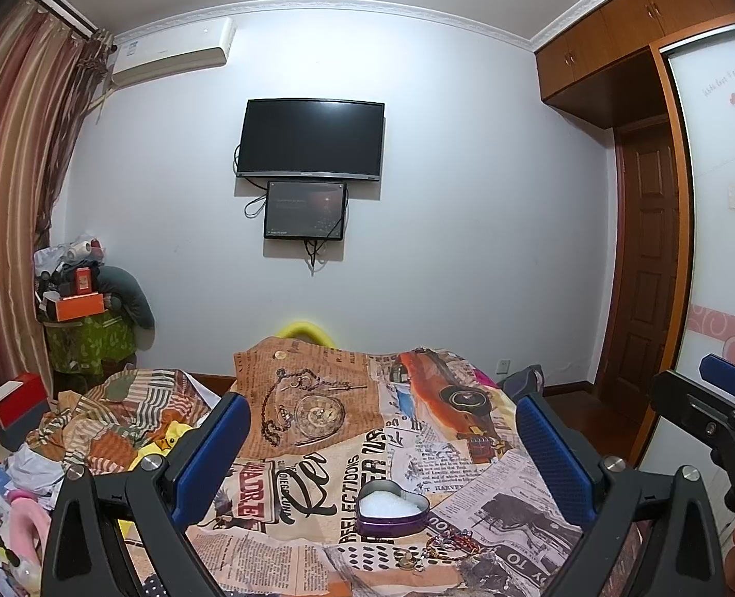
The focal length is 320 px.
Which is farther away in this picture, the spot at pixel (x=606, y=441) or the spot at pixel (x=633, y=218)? The spot at pixel (x=633, y=218) is further away.
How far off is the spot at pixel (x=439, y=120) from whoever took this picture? Somewhere near 1.57 m.
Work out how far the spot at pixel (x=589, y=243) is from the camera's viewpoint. It's about 1.80 m away.
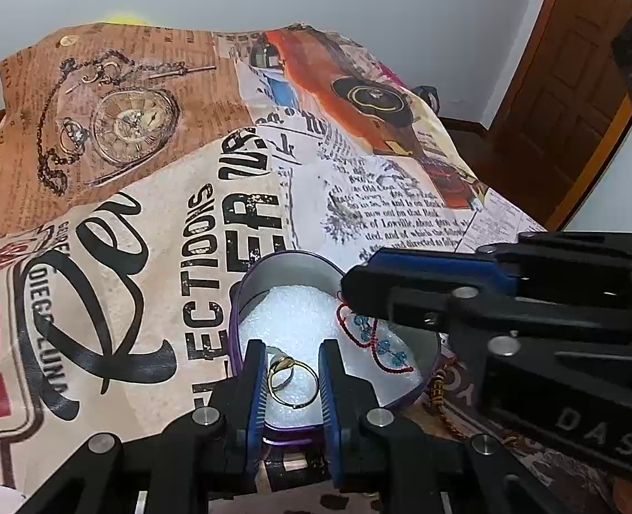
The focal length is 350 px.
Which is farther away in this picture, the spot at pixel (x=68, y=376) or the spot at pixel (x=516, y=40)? The spot at pixel (x=516, y=40) is further away.
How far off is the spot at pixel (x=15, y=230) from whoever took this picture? Somewhere near 0.31 m.
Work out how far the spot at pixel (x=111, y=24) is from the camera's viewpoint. It's about 0.47 m away.
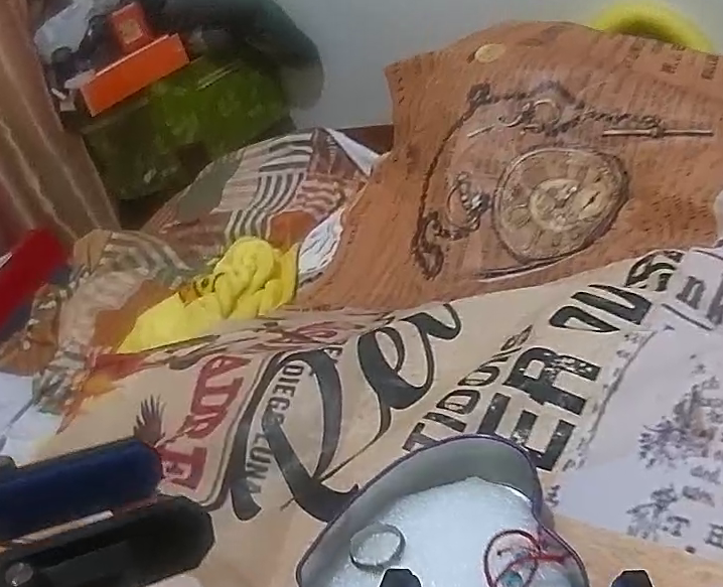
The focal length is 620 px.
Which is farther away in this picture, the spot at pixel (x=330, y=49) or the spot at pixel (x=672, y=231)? The spot at pixel (x=330, y=49) is further away.
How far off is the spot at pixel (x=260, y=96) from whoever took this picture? Somewhere near 1.77 m.
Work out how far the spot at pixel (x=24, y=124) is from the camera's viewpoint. It's about 1.66 m away.
